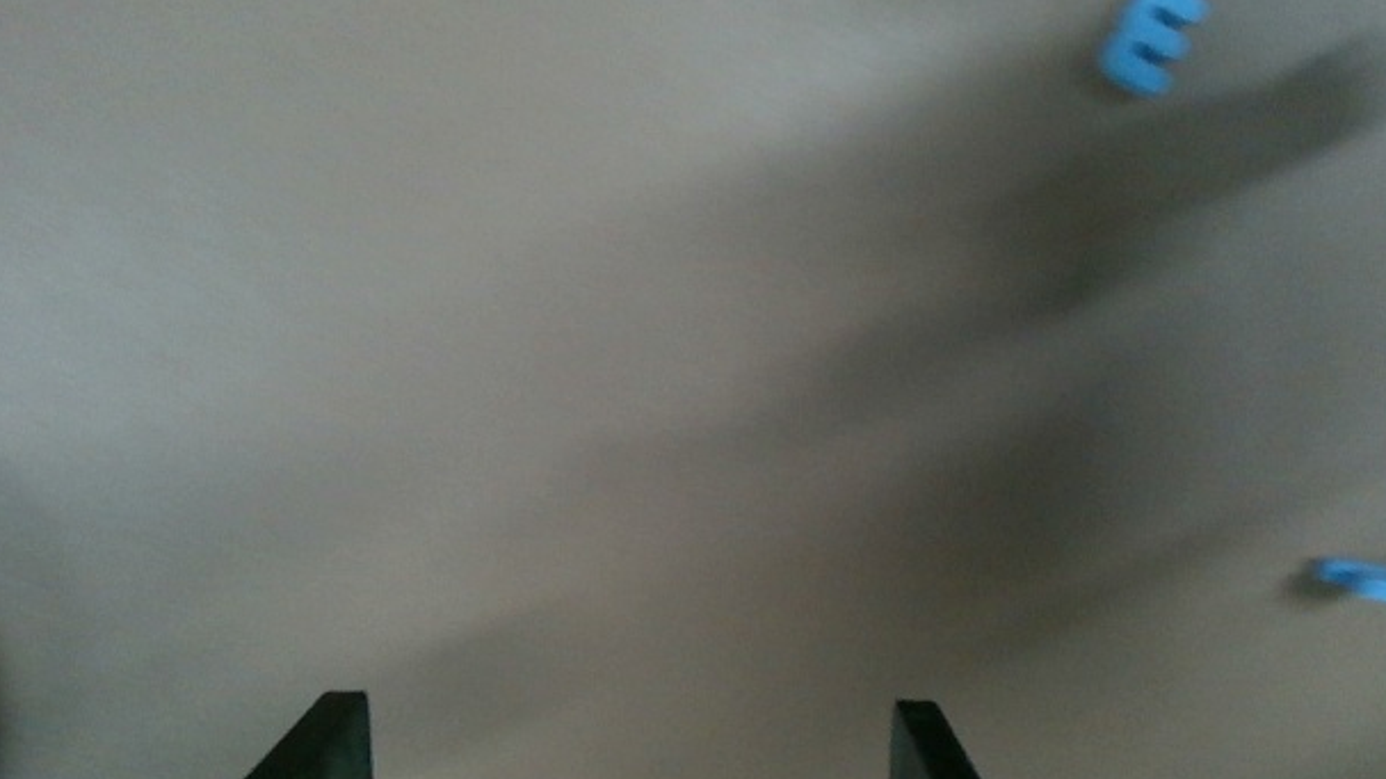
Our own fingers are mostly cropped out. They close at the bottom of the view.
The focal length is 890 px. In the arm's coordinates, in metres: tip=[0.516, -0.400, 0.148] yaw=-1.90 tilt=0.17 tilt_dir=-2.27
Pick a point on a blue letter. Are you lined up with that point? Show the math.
Blue letter: at (1147, 33)
Going straight down, the gripper lands at: (589, 519)
Offset right in the picture ≈ 0.203 m
Offset up in the picture ≈ 0.167 m
Picture right, in the arm's axes = (cos(yaw), sin(yaw)) = (cos(-1.90), sin(-1.90)) = (-0.323, -0.946)
Picture up, in the arm's axes = (-sin(yaw), cos(yaw)) = (0.946, -0.323)
Move = offset right * picture right + offset up * picture up = 0.203 * (-0.323, -0.946) + 0.167 * (0.946, -0.323) = (0.092, -0.246) m
Target = tip + move = (0.516, -0.400) + (0.092, -0.246) = (0.608, -0.646) m
Distance to move = sqrt(0.092^2 + (-0.246)^2) = 0.263 m
Lined up (within 0.02 m)? 0.263 >= 0.02, so no
